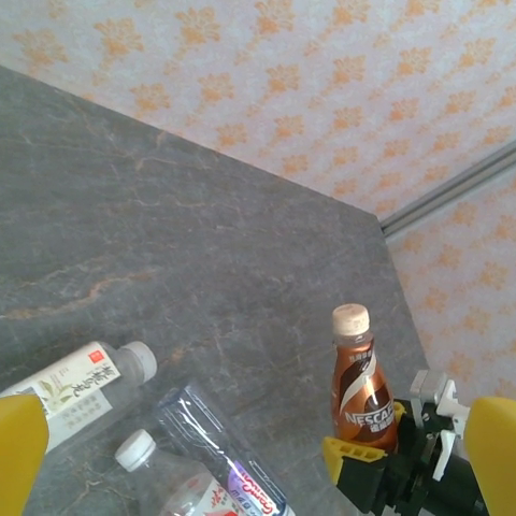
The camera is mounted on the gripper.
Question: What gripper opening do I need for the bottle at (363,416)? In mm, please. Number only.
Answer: 47

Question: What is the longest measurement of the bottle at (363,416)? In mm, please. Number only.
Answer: 129

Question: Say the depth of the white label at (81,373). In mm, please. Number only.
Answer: 348

